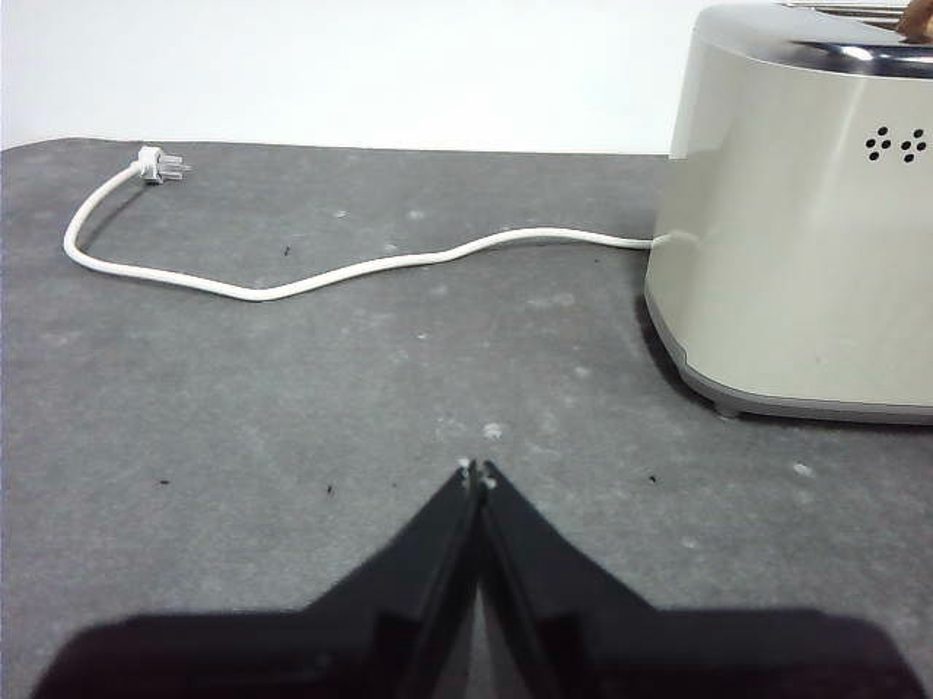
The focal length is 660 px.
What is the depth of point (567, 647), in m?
0.061
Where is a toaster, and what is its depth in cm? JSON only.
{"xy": [789, 283], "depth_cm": 29.1}
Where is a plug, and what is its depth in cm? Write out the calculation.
Location: (161, 166)
Endpoints: (139, 164), (182, 164)
Apparent span = 182 - 139 = 43 px
Actual span ~ 3.9 cm
Depth = focal length * actual span / apparent span = 660 * 3.9 / 43 = 59.9 cm
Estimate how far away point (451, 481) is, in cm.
12.1
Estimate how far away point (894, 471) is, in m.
0.313
